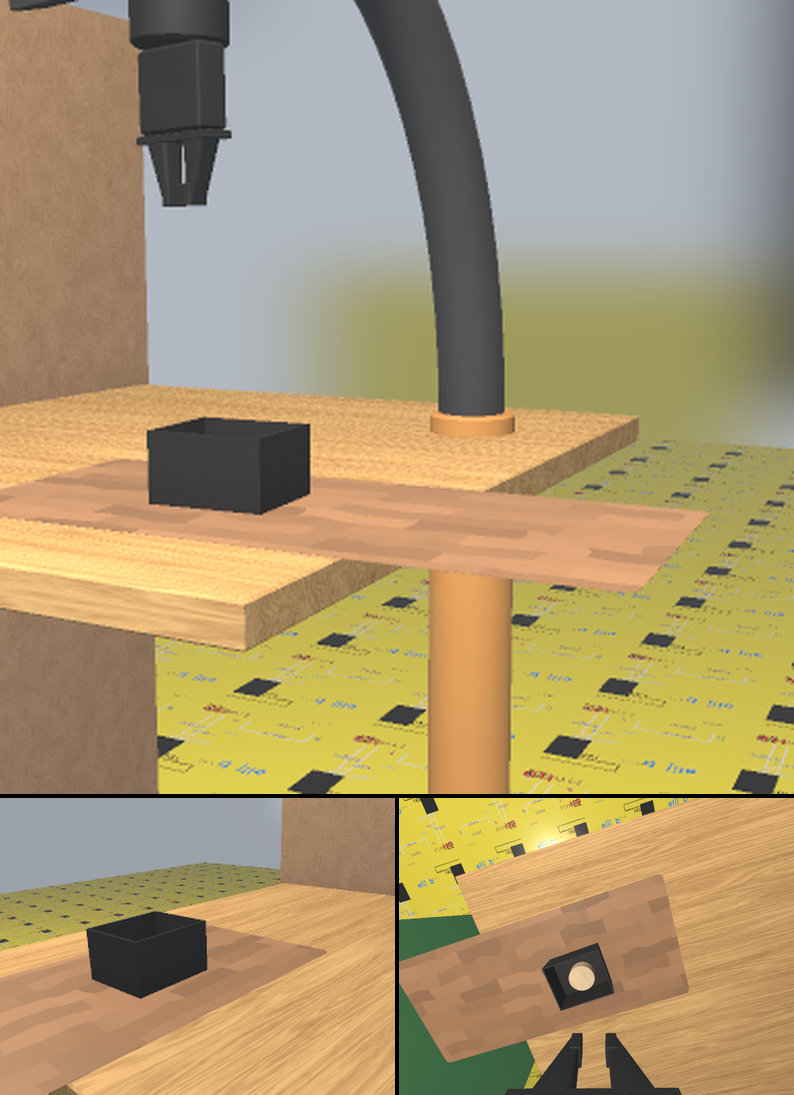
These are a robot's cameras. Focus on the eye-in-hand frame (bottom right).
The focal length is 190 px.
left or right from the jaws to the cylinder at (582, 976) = Left
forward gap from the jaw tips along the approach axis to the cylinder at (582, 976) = 19.2 cm
